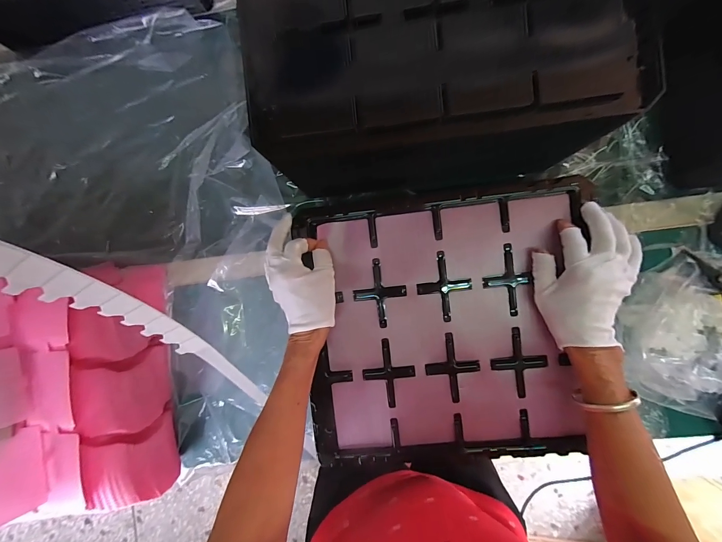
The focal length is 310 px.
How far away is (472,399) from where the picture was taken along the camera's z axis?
1.307ft

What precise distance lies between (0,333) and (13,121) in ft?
1.344

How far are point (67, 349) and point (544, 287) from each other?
585 mm

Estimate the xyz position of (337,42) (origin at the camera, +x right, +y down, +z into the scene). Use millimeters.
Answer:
(-24, -227, 311)

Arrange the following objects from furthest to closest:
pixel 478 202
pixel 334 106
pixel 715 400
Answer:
1. pixel 715 400
2. pixel 478 202
3. pixel 334 106

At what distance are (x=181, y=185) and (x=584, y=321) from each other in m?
0.595

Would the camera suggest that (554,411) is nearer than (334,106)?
No

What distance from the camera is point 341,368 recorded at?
411 millimetres

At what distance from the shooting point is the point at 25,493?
0.384 metres

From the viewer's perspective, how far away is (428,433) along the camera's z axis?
401 millimetres

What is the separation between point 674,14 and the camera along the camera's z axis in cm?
41.9

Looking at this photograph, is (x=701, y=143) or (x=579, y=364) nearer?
(x=579, y=364)

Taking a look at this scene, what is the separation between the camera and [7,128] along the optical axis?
54.4cm

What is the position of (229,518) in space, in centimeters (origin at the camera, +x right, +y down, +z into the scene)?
(-12.0, 22.6, 28.5)

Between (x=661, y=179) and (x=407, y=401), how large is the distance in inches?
18.42

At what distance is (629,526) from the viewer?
0.301 meters

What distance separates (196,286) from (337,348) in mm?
257

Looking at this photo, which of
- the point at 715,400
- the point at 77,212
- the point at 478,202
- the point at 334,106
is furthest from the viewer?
the point at 77,212

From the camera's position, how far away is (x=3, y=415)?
38.5cm

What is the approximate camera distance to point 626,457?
0.305 metres

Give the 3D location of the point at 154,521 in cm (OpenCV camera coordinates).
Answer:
(-86.1, 104.2, 129.8)

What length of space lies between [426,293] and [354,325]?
0.332 feet

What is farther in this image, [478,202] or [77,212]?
[77,212]
